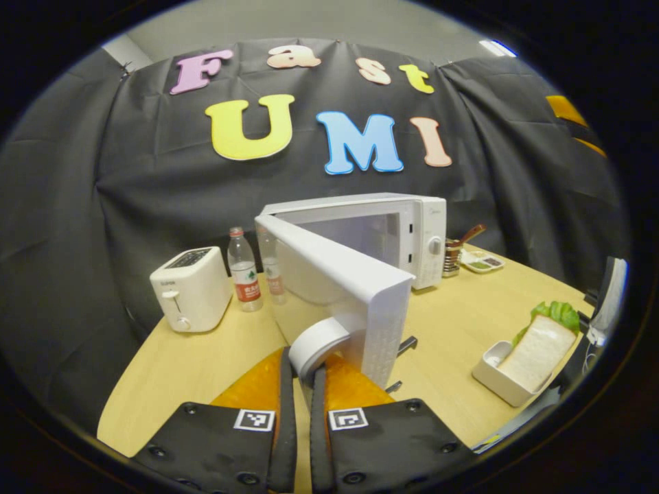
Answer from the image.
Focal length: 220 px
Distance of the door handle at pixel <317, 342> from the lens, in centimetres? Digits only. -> 11.5
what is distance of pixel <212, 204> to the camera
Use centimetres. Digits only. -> 67.9
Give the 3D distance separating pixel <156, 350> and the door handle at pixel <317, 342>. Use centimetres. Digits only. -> 49.3
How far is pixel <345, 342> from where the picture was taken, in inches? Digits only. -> 4.6
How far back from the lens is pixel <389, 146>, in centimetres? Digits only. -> 85.4
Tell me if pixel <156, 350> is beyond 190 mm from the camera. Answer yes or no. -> Yes
